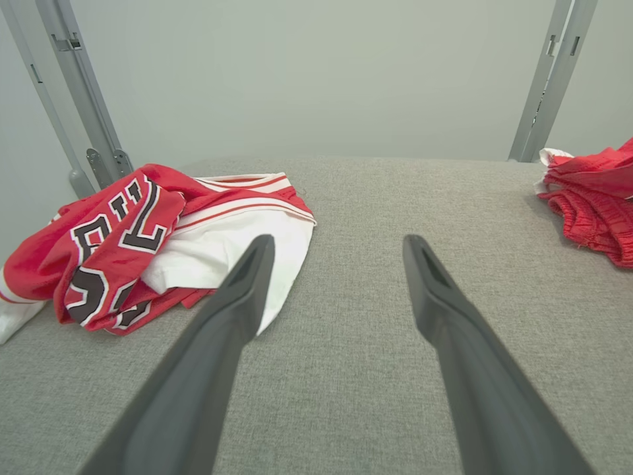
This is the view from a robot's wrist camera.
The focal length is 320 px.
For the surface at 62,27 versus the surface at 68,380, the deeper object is the surface at 62,27.
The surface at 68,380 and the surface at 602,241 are 40.8 cm apart.
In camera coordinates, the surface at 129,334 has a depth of 22.9 cm.
